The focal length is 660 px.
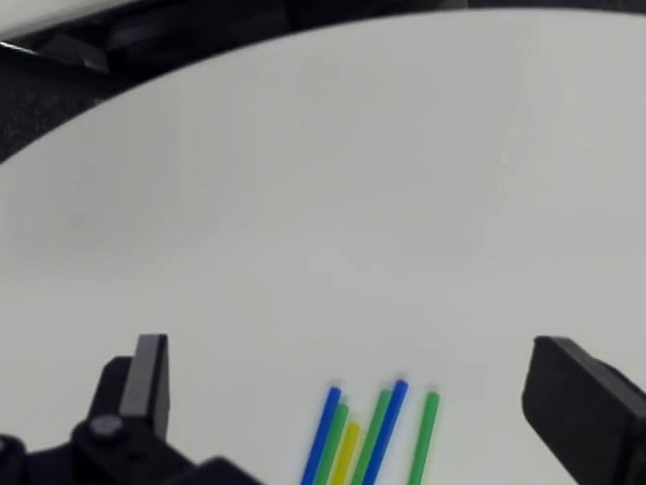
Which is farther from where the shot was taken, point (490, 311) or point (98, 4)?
point (490, 311)

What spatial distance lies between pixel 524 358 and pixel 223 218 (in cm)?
22.1

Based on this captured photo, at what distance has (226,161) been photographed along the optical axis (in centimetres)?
44.2

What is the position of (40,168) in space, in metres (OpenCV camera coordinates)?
(-0.199, -0.053, 0.443)

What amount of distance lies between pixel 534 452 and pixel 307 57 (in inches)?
12.04

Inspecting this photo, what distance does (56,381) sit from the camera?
1.521 feet

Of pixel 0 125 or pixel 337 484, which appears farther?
pixel 0 125

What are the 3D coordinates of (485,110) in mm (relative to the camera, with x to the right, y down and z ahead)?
(98, -81, 438)

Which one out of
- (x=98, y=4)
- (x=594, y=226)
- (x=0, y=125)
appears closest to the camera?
(x=98, y=4)

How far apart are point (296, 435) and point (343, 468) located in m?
0.041

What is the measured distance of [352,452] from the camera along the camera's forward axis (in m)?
0.470

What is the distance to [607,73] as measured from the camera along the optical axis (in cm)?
43.4

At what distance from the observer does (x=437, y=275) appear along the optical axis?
1.483 feet

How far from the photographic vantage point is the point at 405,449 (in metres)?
0.470

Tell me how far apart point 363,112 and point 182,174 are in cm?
12.6

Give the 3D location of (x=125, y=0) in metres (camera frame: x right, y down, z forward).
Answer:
(-0.126, -0.154, 0.412)

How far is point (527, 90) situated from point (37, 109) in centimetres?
98.6

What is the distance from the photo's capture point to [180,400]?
46.5 cm

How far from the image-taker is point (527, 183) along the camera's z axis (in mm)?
444

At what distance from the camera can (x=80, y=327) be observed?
18.01 inches

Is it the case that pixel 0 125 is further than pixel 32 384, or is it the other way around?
pixel 0 125

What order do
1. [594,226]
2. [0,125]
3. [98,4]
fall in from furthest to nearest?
[0,125] → [594,226] → [98,4]

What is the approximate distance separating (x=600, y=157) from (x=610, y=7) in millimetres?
841
